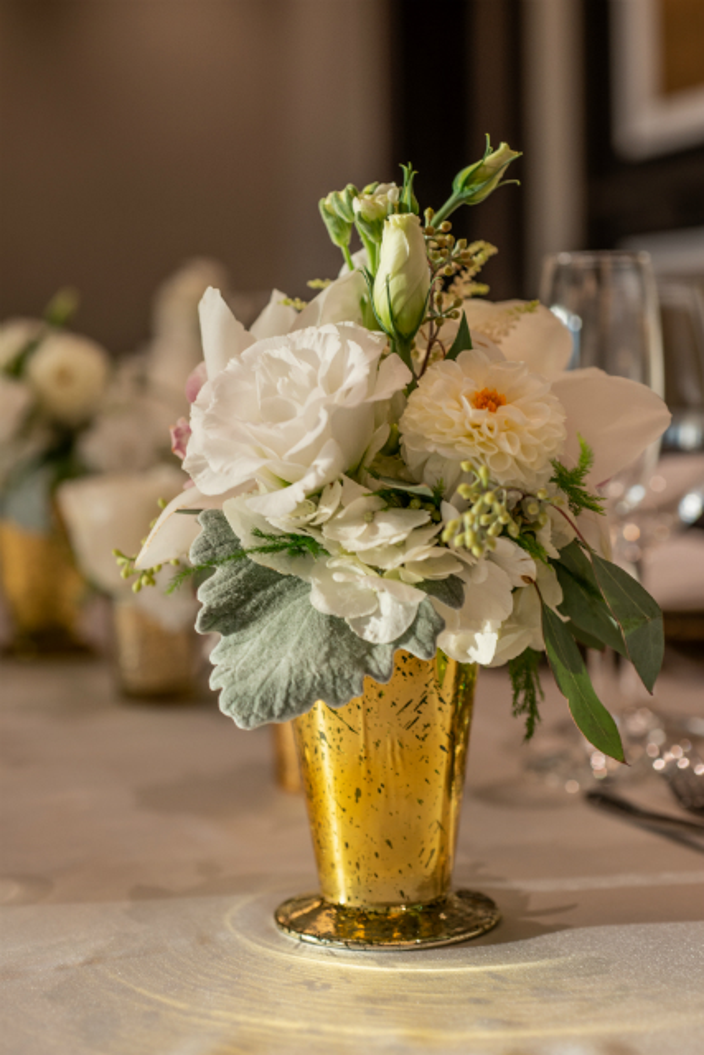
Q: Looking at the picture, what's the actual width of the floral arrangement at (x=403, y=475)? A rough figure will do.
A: 0.21 metres
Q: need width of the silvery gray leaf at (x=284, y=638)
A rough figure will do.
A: 0.08 metres
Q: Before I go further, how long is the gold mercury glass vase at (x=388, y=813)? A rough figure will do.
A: 0.12 metres
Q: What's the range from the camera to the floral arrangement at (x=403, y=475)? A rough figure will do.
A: 0.64 metres
